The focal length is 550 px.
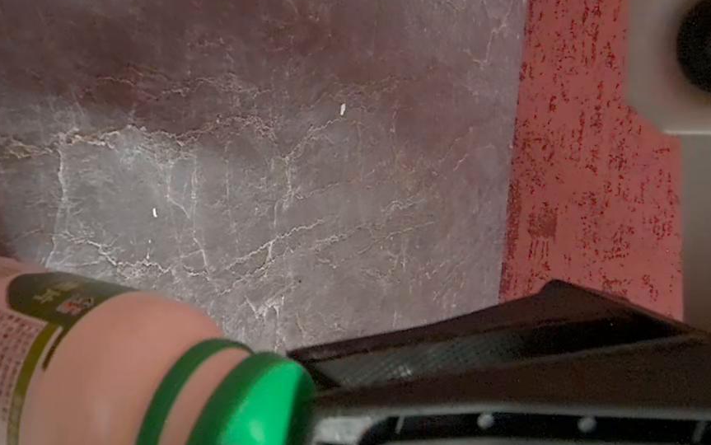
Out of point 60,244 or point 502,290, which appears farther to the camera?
point 502,290

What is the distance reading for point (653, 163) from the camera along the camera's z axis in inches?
30.48

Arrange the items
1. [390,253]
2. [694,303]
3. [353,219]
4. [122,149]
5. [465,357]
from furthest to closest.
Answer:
1. [390,253]
2. [353,219]
3. [122,149]
4. [694,303]
5. [465,357]

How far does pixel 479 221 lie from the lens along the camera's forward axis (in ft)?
2.182

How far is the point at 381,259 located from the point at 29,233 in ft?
0.969

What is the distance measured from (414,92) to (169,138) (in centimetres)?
27.9

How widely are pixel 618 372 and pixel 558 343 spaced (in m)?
0.025

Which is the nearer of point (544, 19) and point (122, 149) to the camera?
point (122, 149)

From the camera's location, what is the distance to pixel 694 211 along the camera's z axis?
0.531 feet

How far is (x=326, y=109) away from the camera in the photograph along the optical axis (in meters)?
0.338

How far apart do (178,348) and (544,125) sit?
0.775m

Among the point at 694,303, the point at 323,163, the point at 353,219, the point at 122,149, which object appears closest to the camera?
the point at 694,303

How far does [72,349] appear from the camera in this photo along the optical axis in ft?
0.323

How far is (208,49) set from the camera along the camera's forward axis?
0.235 metres

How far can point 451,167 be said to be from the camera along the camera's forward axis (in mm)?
562

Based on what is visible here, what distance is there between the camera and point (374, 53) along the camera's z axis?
39.1 cm

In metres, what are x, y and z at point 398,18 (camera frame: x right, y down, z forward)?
(0.026, -0.137, 0.422)

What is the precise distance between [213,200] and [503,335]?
0.147 m

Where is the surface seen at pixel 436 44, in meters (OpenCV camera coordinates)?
(0.060, -0.137, 0.496)

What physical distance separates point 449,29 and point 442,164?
109 mm

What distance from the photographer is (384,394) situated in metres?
0.107

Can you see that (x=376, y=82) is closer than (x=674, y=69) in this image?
No

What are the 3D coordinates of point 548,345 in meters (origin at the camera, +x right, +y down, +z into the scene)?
(0.039, 0.025, 0.143)
